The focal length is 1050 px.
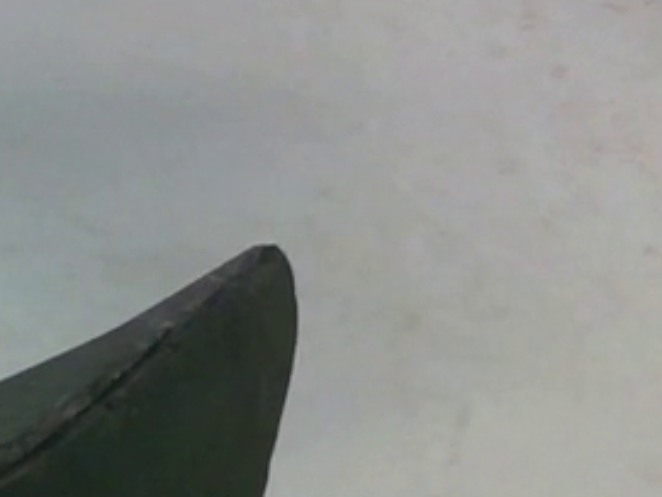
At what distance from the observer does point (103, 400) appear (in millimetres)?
98

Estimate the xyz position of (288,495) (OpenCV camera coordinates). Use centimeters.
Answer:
(-0.8, 5.7, 25.7)

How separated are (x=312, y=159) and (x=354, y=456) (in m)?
0.077

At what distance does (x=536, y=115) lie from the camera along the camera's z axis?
31.1 cm

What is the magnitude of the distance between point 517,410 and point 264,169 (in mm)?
92

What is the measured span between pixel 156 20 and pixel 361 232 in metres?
0.075

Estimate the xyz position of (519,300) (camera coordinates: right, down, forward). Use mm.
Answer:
(53, 15, 290)

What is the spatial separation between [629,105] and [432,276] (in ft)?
0.309

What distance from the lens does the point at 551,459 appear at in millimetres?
280

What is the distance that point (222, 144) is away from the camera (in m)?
0.276

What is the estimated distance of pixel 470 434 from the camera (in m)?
0.274

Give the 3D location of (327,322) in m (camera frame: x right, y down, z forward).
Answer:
(0.001, 0.018, 0.271)

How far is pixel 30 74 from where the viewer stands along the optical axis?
26.6cm

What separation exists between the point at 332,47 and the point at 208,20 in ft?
0.111

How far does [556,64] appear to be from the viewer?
1.046 ft

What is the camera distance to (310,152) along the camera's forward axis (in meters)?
0.283

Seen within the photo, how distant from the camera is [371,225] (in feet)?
0.928

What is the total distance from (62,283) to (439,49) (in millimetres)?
122
